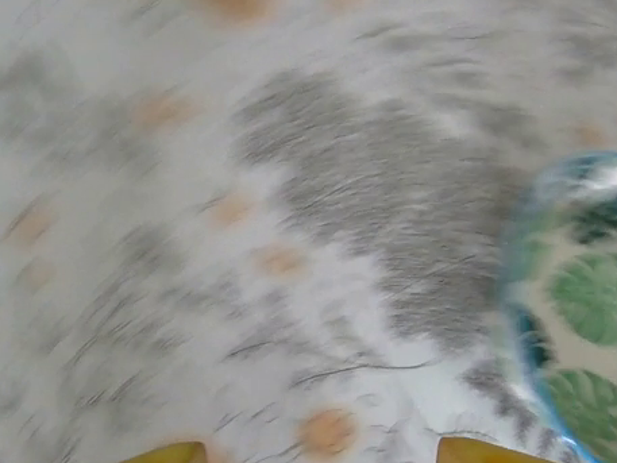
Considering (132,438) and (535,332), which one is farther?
(535,332)

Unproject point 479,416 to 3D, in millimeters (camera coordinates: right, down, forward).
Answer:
(71, 77, 213)

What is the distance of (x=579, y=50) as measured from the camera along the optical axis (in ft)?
0.957

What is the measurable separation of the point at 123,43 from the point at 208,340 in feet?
0.394

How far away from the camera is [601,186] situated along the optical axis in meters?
0.209

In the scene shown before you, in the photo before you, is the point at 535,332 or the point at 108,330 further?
the point at 535,332

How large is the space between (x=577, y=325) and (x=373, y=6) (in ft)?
0.570

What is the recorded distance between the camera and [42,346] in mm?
172

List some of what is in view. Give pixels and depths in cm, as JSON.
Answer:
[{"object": "leaf-patterned dish", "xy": [616, 334], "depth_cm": 22.7}]

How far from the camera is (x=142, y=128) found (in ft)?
0.666

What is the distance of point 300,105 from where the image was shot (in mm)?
227

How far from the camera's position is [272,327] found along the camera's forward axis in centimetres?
19.7

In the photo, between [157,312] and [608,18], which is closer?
[157,312]

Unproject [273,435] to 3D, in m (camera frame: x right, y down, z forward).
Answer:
(-0.013, 0.074, 0.186)

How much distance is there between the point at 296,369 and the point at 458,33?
184 millimetres

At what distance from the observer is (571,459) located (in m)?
0.220

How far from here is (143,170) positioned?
0.652ft

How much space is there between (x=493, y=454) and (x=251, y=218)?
0.468ft
